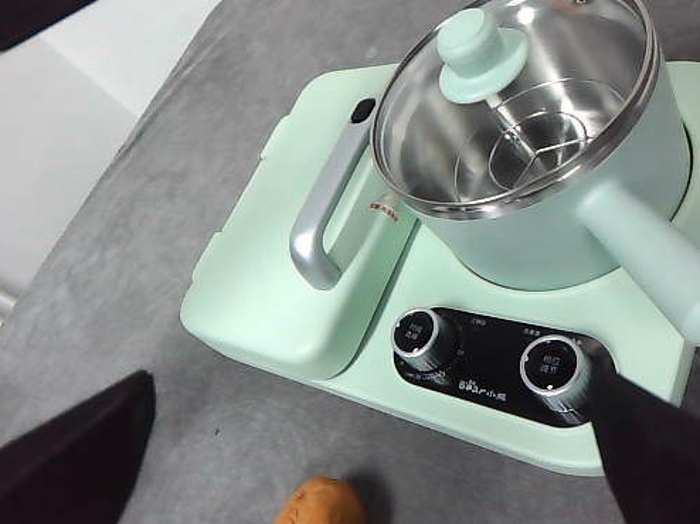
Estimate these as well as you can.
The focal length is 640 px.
How far do the fingertips need to slide left or right to match up with the steamer at (546, 245)? Right 87 millimetres
Project the fingertip-to-steamer at (546, 245) vector onto the approach axis: how long is it? 193 millimetres
